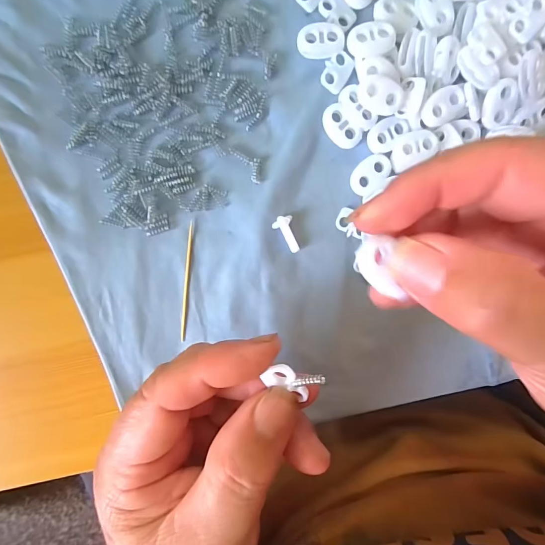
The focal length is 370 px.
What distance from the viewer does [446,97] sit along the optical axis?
0.598 feet

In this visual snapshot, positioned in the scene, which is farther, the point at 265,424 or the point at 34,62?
the point at 34,62

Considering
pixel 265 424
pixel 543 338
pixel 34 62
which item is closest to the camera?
pixel 543 338

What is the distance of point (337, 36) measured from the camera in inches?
7.19

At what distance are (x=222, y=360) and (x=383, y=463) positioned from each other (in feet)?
0.504

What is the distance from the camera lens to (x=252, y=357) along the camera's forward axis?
0.375ft

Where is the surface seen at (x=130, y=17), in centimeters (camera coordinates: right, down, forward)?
(-6.5, -11.6, 17.8)

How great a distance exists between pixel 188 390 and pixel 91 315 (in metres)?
0.097

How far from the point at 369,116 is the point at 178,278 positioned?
124 mm

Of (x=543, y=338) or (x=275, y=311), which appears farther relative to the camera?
(x=275, y=311)

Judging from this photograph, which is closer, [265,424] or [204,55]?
[265,424]

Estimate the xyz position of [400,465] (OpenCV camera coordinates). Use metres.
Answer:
(0.074, 0.112, 0.210)

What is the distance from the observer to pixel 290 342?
0.646ft

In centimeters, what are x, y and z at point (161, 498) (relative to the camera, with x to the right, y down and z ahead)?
(-3.8, 7.6, 12.3)

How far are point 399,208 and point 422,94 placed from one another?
10.5 centimetres

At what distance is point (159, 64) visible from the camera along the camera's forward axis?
181 mm

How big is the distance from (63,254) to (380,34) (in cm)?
18.1

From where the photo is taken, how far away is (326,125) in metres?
0.187

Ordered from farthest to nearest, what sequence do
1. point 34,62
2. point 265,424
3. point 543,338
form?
point 34,62 → point 265,424 → point 543,338

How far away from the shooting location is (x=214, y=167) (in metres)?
0.189

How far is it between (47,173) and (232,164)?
8.7cm

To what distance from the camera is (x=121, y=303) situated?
18.9 cm

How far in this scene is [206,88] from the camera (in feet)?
0.603
